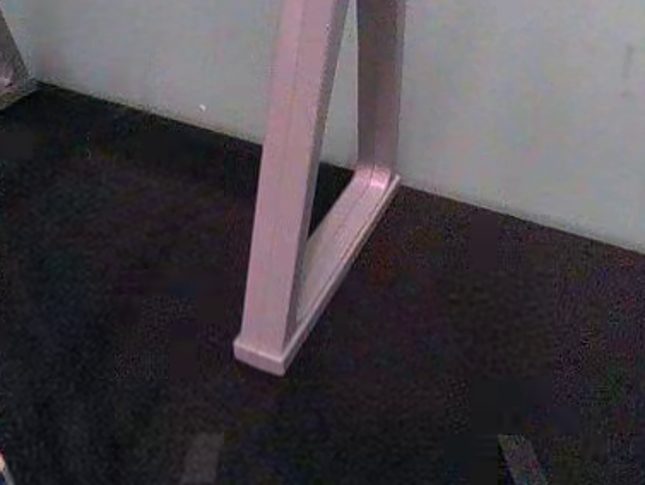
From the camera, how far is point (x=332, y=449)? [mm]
280 mm
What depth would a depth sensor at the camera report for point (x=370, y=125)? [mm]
377 mm
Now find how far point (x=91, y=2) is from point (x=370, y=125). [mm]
222 mm
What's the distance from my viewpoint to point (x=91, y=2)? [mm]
456 mm
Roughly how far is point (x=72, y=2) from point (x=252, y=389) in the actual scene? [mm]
315 mm
